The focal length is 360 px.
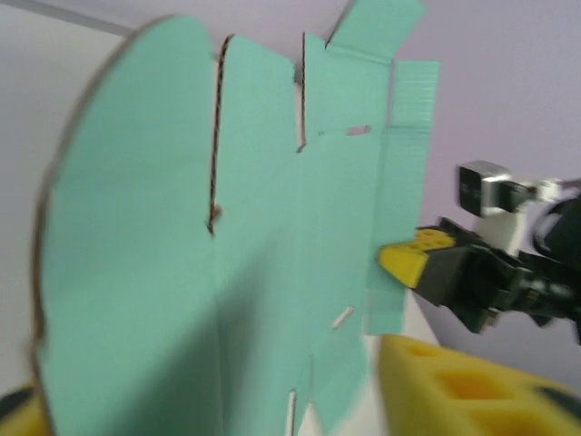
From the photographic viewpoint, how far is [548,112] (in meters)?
0.594

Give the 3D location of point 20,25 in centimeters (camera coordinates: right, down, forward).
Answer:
(-31.0, -22.3, 41.0)

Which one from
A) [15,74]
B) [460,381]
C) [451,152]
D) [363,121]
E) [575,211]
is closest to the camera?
[460,381]

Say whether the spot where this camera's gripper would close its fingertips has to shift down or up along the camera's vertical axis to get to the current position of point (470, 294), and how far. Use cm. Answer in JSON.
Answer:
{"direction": "down", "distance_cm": 3.2}

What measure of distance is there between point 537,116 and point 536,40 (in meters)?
0.126

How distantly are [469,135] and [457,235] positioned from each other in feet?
1.436

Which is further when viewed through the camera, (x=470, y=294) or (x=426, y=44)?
(x=426, y=44)

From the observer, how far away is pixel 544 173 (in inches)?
23.94

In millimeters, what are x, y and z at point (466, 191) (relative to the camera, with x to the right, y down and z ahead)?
(159, -24, 315)

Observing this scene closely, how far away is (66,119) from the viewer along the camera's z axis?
0.394 metres

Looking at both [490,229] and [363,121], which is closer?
[363,121]

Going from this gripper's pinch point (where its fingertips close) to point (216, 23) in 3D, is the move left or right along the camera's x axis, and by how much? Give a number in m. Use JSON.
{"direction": "left", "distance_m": 0.135}

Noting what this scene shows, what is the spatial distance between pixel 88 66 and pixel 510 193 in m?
0.496

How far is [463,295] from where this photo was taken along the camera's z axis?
0.310 metres

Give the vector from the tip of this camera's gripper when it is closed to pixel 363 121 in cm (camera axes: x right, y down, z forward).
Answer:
(5.3, -10.4, 16.2)

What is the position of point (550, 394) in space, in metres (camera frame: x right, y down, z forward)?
(0.051, 0.034, 0.068)

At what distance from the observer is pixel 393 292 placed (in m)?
0.325

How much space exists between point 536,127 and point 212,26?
23.92 inches

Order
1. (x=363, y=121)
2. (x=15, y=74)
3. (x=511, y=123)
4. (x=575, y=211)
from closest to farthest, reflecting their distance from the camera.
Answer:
1. (x=363, y=121)
2. (x=575, y=211)
3. (x=15, y=74)
4. (x=511, y=123)

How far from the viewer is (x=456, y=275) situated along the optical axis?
1.019ft

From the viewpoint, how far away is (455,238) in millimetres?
318

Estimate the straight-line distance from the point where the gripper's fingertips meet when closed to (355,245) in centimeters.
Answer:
19.7

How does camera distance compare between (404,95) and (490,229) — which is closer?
(404,95)

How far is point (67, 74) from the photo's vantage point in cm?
42.3

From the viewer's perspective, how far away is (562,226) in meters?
0.307

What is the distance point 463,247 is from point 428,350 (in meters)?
0.245

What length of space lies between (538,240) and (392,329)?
0.155 meters
